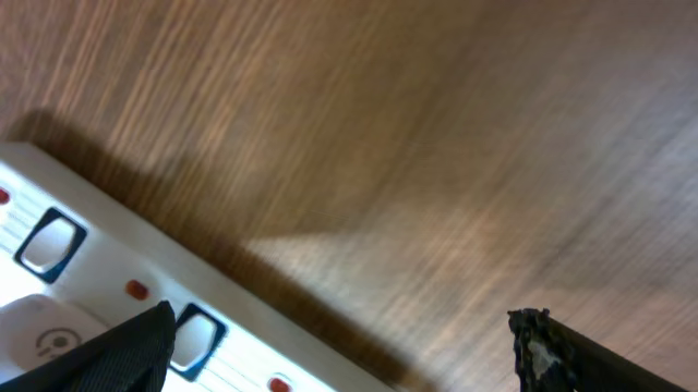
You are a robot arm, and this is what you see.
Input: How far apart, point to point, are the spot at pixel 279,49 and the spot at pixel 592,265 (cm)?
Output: Approximately 11.4 centimetres
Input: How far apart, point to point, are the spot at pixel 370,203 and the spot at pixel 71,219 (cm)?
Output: Approximately 9.3 centimetres
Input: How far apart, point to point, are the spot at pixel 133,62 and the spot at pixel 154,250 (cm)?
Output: Approximately 6.3 centimetres
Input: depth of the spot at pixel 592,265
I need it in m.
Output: Approximately 0.104 metres
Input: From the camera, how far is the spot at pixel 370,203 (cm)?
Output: Approximately 11.2 centimetres
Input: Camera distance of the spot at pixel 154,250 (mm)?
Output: Approximately 115 millimetres
